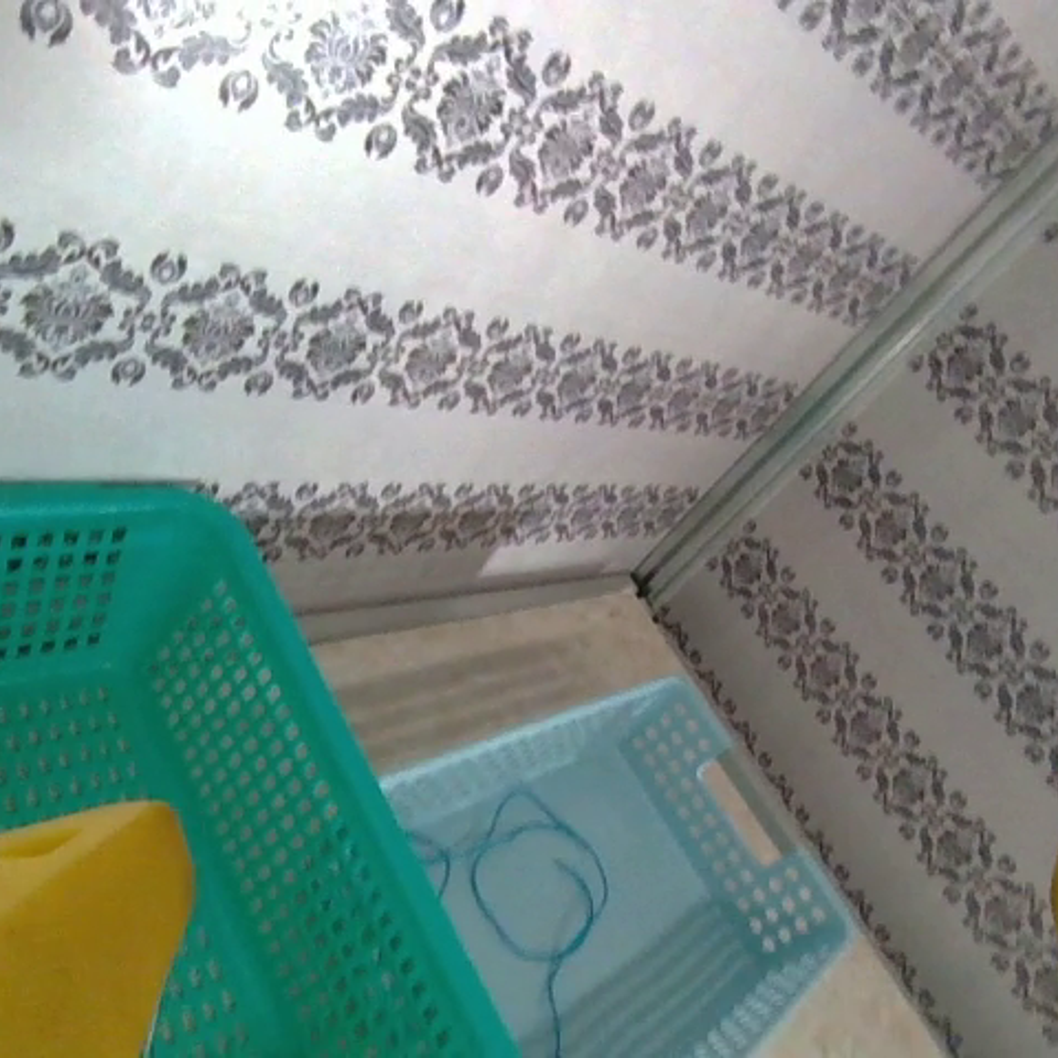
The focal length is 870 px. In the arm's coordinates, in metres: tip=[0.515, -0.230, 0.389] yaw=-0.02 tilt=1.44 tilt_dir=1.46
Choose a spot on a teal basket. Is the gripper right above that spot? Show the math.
Teal basket: at (115, 655)
Spot straight below the gripper: below the image
Offset right in the image ≈ -0.081 m
Offset up in the image ≈ 0.275 m
Image right, in the arm's axes = (cos(yaw), sin(yaw)) = (cos(-0.02), sin(-0.02)) = (1.000, -0.020)
Image up, in the arm's axes = (-sin(yaw), cos(yaw)) = (0.020, 1.000)
Move = offset right × image right + offset up × image up = -0.081 × (1.000, -0.020) + 0.275 × (0.020, 1.000) = (-0.075, 0.277) m
Target = tip + move = (0.515, -0.230) + (-0.075, 0.277) = (0.440, 0.047) m
Distance to move = √((-0.075)² + 0.277²) = 0.287 m
Lined up (within 0.02 m)? 0.287 ≥ 0.02, so no
